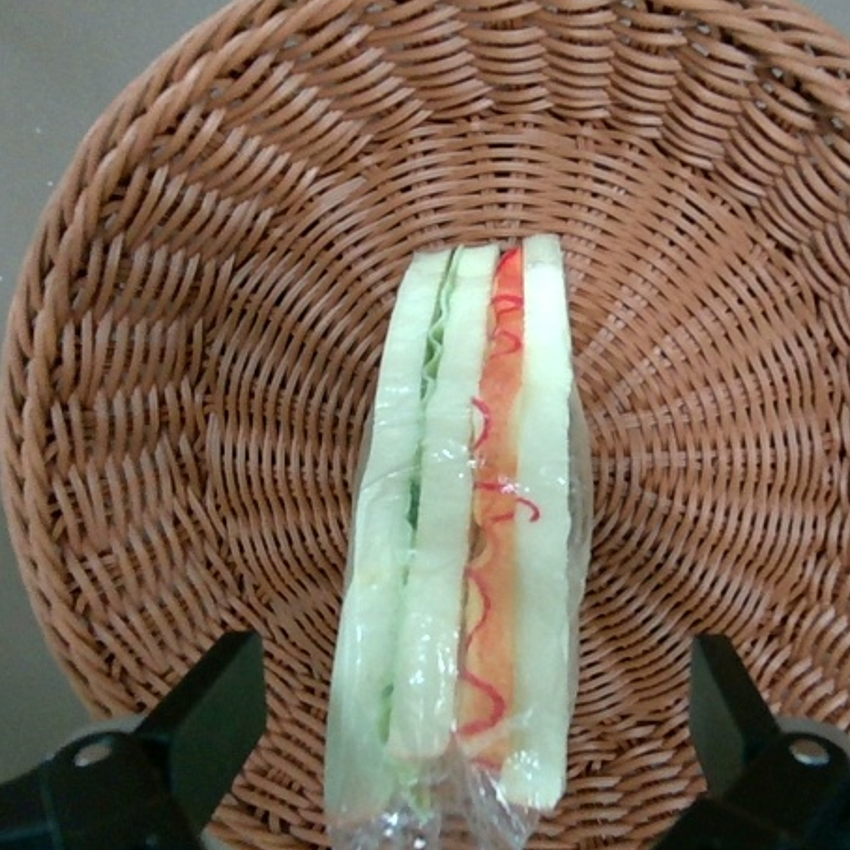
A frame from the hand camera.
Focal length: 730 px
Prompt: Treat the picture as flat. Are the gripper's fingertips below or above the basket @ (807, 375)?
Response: Below.

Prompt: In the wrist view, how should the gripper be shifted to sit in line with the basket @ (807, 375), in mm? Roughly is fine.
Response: 100 millimeters to the right, 52 millimeters up.

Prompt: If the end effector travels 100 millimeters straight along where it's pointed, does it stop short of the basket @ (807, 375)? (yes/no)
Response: No.

